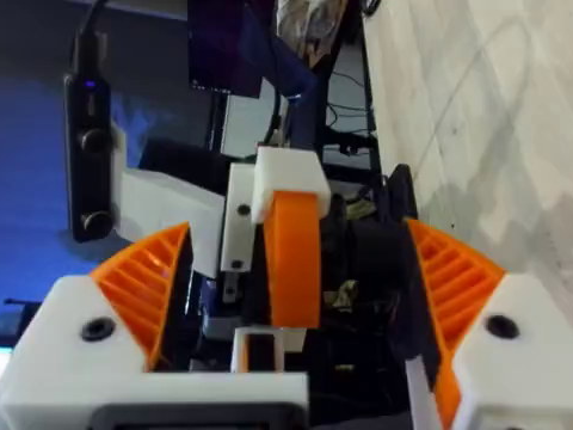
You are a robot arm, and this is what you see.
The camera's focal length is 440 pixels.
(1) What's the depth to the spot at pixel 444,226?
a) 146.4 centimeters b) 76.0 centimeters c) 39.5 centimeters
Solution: c
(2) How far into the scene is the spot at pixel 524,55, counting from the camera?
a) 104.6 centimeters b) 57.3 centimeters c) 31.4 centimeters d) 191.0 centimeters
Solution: c
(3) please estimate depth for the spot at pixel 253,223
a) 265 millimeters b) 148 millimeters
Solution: a
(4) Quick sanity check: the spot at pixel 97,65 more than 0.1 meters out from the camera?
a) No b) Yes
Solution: b
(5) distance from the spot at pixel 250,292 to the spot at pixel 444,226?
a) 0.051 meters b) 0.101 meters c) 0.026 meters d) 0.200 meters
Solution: d
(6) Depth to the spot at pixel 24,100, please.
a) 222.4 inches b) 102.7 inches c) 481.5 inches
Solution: b
